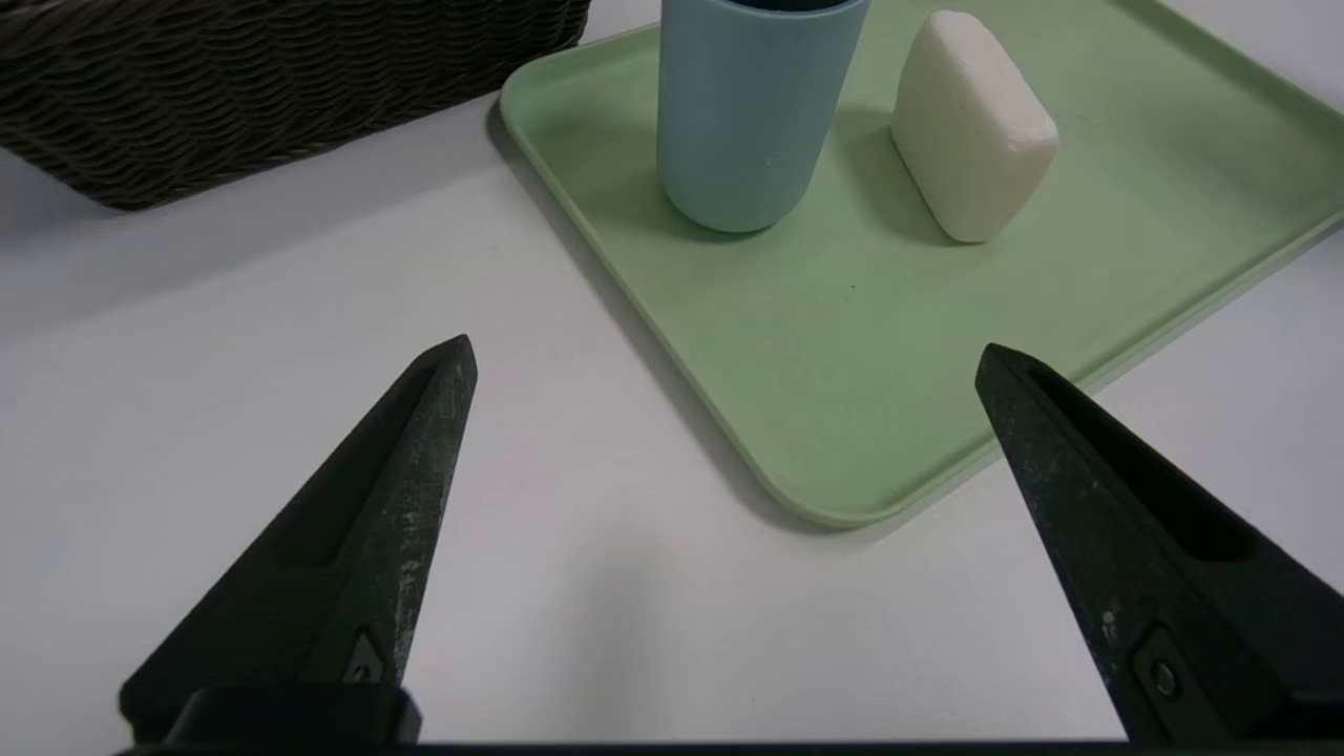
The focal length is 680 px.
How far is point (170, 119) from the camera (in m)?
0.25
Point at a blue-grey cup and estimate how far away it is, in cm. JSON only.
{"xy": [758, 54], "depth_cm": 21.1}
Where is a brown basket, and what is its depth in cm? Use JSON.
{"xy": [170, 92], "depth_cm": 23.8}
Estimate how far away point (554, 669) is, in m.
0.20
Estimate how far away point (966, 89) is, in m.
0.27
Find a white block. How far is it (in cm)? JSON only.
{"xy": [972, 124], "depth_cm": 26.4}
